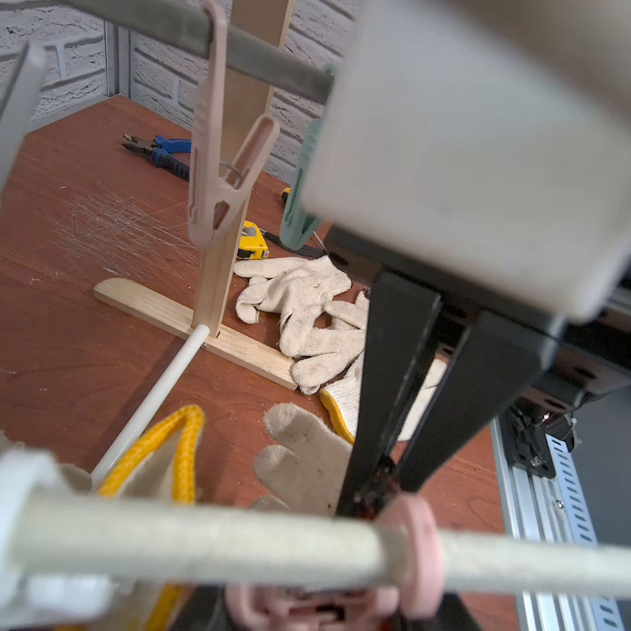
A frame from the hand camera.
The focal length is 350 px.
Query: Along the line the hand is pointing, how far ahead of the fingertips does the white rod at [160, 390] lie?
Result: 192 mm or so.
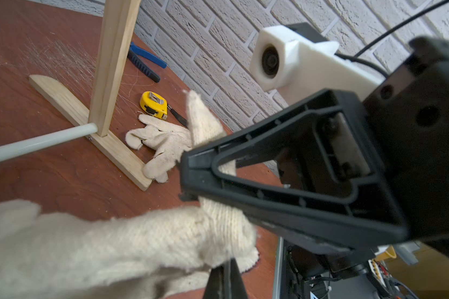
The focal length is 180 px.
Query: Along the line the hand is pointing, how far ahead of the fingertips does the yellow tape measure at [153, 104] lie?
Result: 328 mm or so.
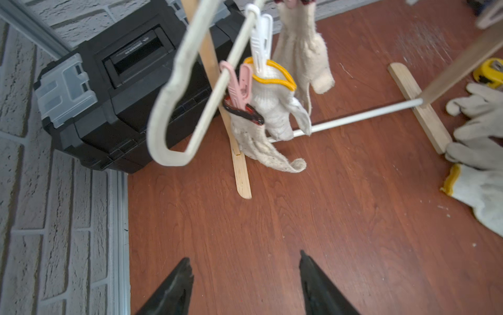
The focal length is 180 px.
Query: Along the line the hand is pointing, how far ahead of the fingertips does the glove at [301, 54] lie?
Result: 194 mm or so.
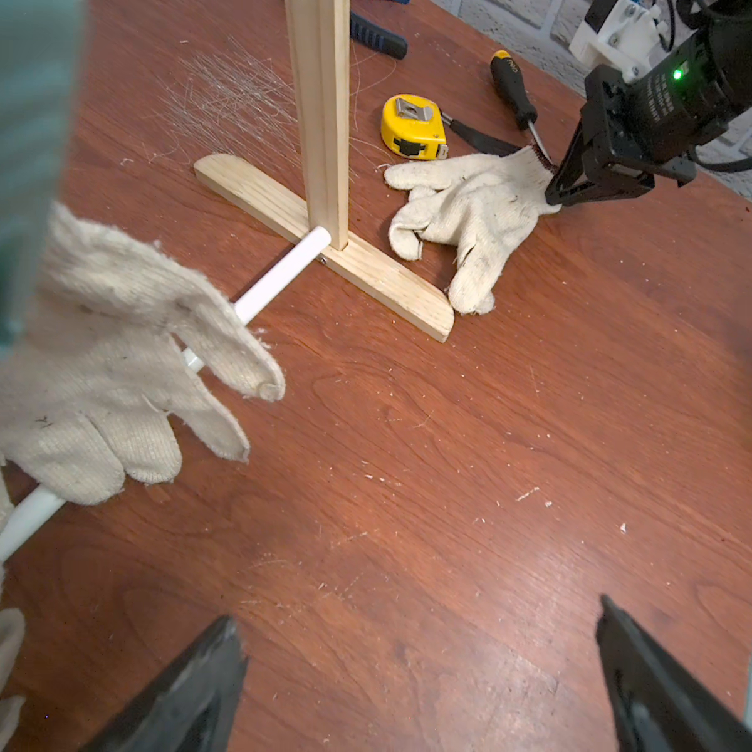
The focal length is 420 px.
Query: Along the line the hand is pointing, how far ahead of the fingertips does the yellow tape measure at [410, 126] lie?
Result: 368 mm or so.
